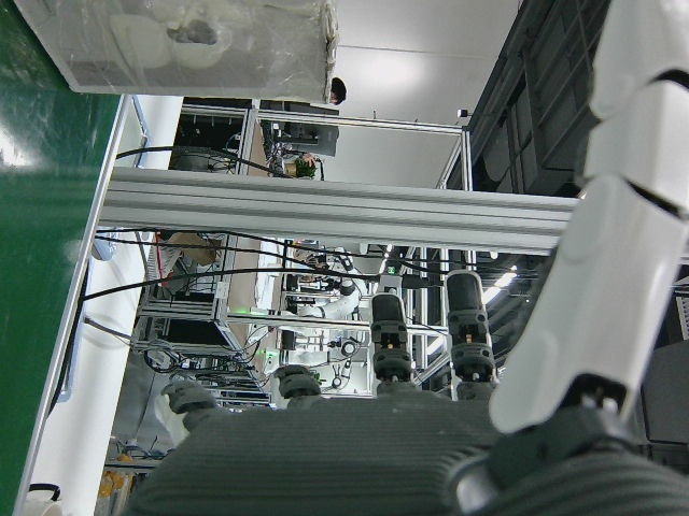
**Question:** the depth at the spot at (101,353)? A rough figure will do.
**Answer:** 988 mm

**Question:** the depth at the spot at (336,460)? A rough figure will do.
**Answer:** 117 mm

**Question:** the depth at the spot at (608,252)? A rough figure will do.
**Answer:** 107 mm

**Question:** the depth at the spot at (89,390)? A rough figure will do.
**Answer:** 975 mm

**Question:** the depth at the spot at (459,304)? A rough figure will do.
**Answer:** 250 mm

